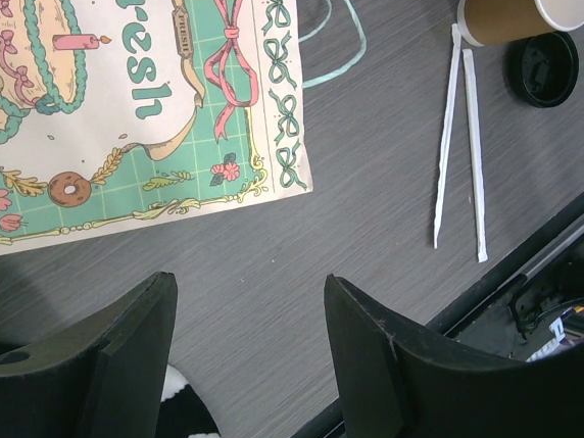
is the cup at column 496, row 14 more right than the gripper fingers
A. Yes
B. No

A.

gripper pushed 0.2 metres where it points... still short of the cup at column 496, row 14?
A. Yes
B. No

A.

